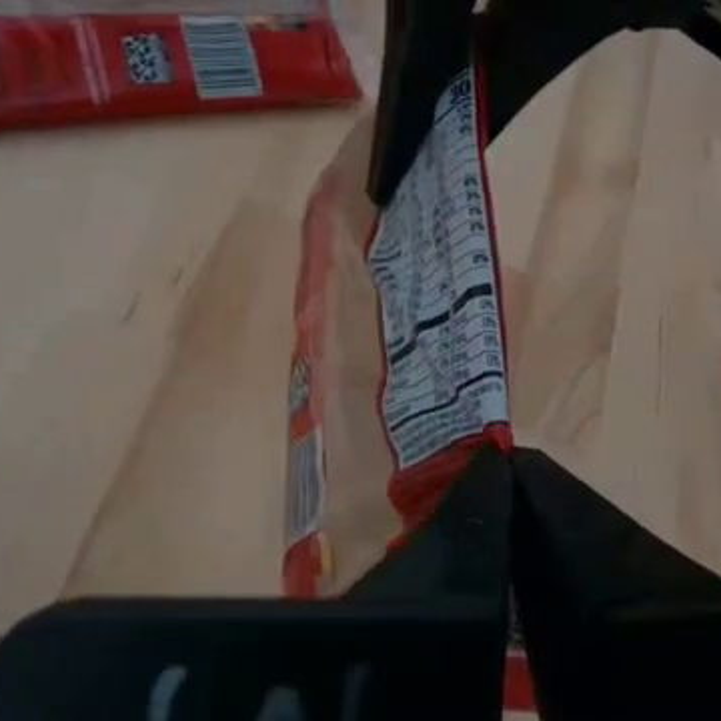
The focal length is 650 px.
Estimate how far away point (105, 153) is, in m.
0.27
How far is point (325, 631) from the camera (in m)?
0.03
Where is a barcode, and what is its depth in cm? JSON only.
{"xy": [217, 39], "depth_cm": 28.7}
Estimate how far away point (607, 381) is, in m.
0.32
